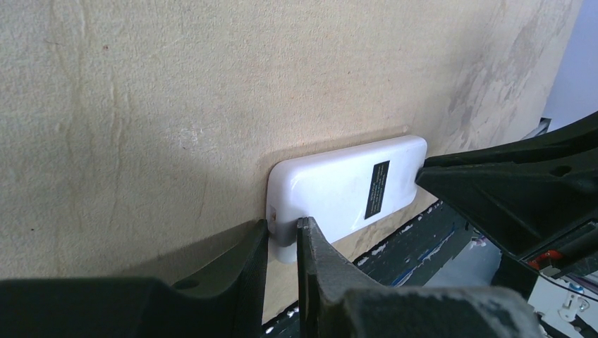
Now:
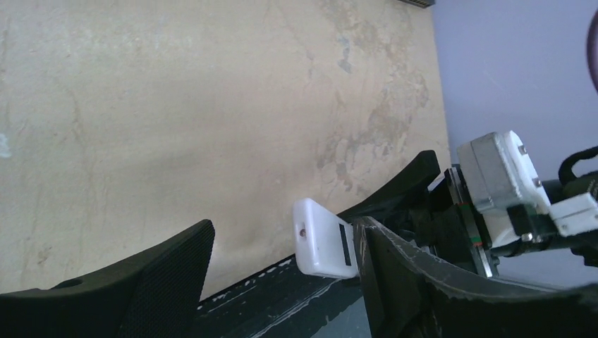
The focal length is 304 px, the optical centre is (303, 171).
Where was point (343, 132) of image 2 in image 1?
[488, 57]
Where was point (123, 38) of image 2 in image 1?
out of view
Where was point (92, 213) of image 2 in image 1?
[85, 189]
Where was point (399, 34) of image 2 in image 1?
out of view
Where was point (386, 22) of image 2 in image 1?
out of view
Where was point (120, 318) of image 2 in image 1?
on the gripper
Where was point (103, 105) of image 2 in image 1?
out of view
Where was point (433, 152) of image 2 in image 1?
moved
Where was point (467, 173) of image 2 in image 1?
moved
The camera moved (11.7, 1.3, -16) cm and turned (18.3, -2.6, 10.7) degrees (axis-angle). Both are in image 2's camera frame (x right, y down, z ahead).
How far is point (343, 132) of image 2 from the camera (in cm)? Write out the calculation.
Match in image 1: (488, 57)
Lens distortion: small
Without the rotation = (488, 57) rotated by (-18.3, 2.6, -10.7) degrees = (477, 126)
Shift in x = 477 - 343 = 134 px
Pixels from centre = 477 - 303 = 174 px
Depth = (focal length * move right - pixels from centre * move ahead) / shift = (304 * 11.7 - 174 * (-16)) / 134 = (3556.8 - (-2784)) / 134 = 6340.8 / 134 = 47.3 cm
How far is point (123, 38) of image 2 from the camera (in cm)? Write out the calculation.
Match in image 1: out of view, so can't triangulate
Depth by eye ≈ 27.0 cm
